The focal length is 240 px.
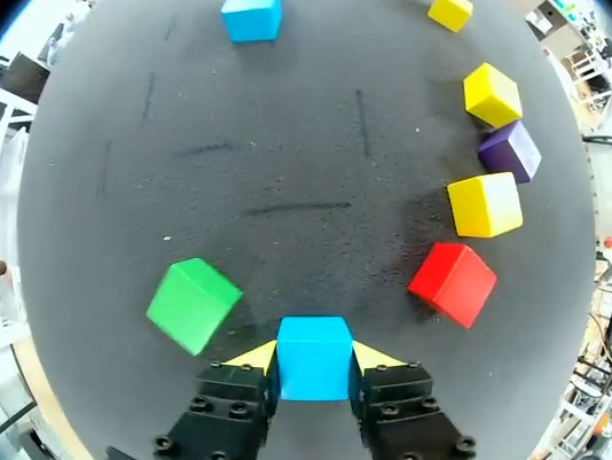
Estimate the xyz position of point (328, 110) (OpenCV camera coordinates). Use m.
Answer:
(0.012, -0.065, 0.120)

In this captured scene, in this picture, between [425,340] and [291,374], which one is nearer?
[291,374]

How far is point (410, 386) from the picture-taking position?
58 millimetres

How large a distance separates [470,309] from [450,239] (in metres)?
0.044

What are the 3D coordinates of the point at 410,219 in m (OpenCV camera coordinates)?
(0.055, -0.006, 0.119)

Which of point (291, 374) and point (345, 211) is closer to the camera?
point (291, 374)

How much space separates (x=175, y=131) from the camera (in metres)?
0.118

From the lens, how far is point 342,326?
104mm

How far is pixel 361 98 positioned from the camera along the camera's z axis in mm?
120

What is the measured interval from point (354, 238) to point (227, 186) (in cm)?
6.9

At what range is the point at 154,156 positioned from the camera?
0.383ft

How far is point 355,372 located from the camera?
7.8 centimetres

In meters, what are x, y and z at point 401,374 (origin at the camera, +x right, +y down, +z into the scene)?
(0.032, 0.047, 0.065)

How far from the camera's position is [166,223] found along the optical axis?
116 millimetres

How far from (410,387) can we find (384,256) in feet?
0.230

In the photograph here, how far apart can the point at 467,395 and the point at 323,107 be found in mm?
216

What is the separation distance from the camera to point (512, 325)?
11.9cm

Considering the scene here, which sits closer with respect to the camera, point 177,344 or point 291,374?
point 291,374

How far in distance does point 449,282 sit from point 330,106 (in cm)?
10.7

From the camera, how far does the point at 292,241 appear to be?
4.63 inches

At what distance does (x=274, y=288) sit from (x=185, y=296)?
4.5cm
